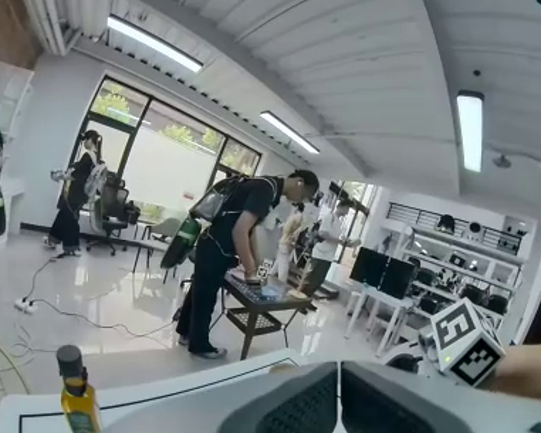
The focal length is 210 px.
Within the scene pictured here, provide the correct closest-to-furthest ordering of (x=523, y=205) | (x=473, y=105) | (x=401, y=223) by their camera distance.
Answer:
(x=473, y=105) < (x=523, y=205) < (x=401, y=223)

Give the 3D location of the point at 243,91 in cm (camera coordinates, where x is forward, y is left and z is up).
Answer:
(339.9, 49.7, 197.5)

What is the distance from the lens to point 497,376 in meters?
0.120

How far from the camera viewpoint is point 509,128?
4.238ft

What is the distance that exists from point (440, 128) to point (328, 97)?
4.725 ft

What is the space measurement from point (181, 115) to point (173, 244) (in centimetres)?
353.7

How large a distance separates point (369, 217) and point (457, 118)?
2.667 metres

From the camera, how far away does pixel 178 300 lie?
242.0 cm

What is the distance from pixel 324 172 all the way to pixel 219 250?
3.729 meters

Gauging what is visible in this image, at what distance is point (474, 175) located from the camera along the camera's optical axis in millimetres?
2299

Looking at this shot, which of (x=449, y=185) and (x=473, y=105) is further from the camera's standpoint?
(x=449, y=185)

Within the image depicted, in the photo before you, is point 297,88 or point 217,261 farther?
point 297,88

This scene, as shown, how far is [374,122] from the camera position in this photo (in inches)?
104.39

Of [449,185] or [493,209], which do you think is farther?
[449,185]

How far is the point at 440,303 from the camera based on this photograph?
2.335m

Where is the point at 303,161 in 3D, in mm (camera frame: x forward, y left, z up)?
(5174, -738, 1338)

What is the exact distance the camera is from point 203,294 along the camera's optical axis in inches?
59.68

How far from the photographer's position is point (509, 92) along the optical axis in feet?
3.360

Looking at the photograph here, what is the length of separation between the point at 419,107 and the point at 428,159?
1.176m

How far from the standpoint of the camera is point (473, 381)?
4.76 inches

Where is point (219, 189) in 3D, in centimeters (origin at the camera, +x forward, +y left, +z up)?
(152.0, 34.5, 18.4)

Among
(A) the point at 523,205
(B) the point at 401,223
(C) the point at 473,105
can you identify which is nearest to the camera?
(C) the point at 473,105

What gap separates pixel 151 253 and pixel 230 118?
9.298 ft
